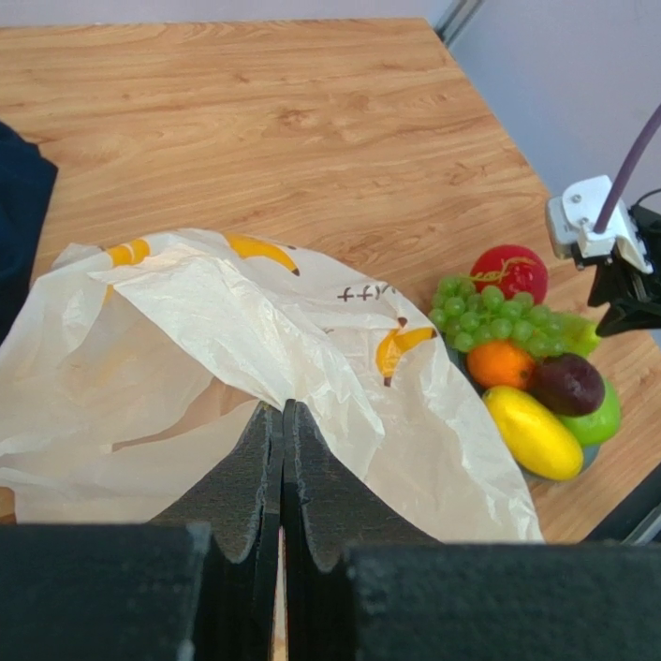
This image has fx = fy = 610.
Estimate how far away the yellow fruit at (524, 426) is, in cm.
57.0
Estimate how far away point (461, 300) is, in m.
0.619
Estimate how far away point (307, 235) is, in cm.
63.0
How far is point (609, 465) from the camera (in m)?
0.672
